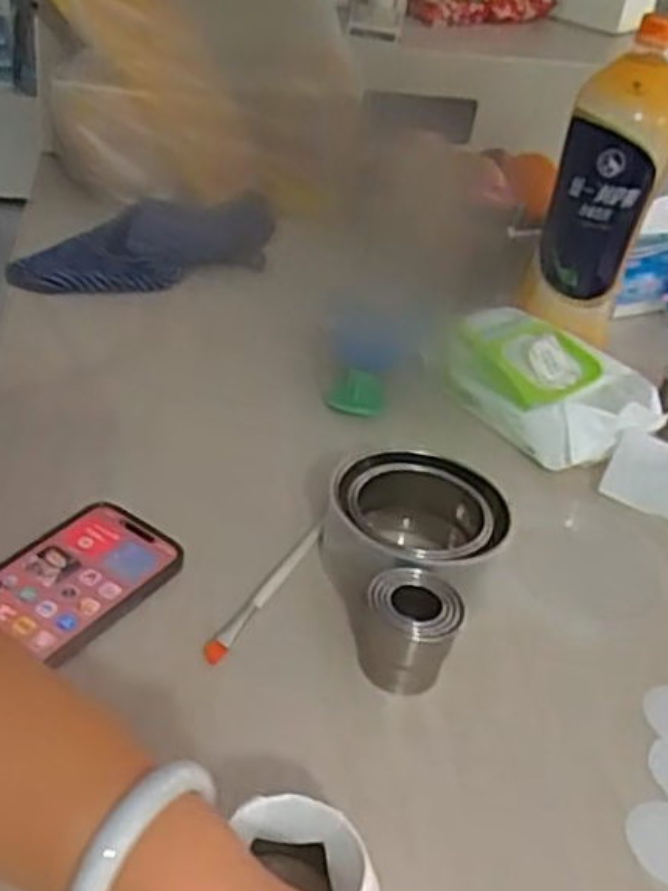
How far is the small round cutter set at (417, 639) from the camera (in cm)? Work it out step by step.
Edges: (411, 567), (411, 695)
Real span ~ 7.3 cm
Span in pixels = 695 - 567 = 128 px
Focal length ~ 950 px
Distance from the camera = focal length * real span / span in pixels = 950 * 7.3 / 128 = 54.2 cm
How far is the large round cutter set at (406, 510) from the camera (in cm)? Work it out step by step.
Edges: (325, 507), (511, 512)
Real span ~ 11.8 cm
Span in pixels = sqrt((511 - 325)**2 + (512 - 507)**2) = 186 px
Distance from the camera = focal length * real span / span in pixels = 950 * 11.8 / 186 = 60.3 cm
